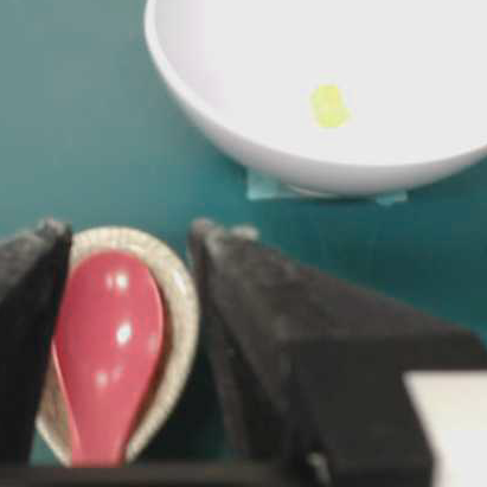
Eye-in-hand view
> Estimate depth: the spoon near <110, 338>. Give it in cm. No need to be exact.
26
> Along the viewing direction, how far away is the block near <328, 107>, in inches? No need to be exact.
13
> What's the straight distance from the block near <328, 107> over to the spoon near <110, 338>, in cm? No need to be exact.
14
